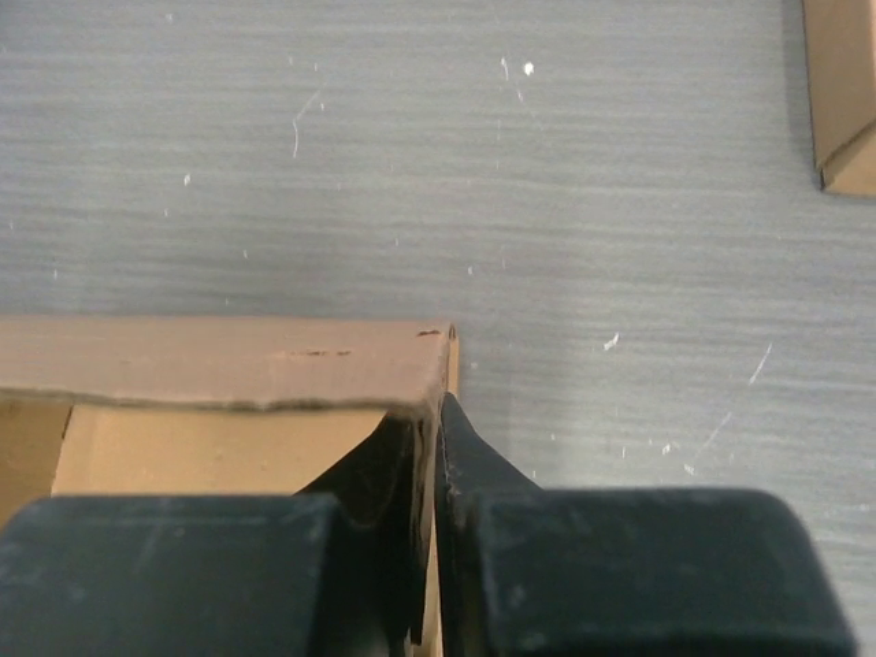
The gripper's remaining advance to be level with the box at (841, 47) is 11.1 inches.
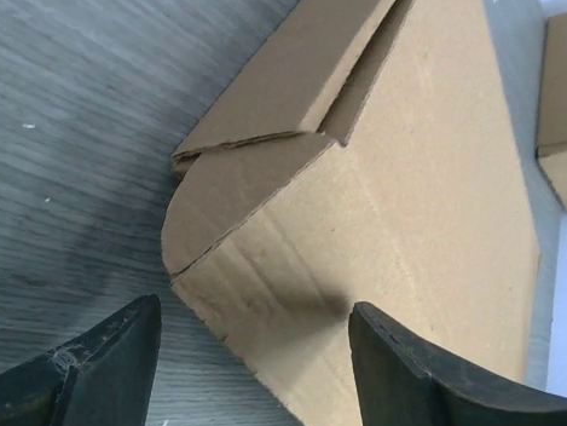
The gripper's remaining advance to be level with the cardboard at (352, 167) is 1.0 inches.
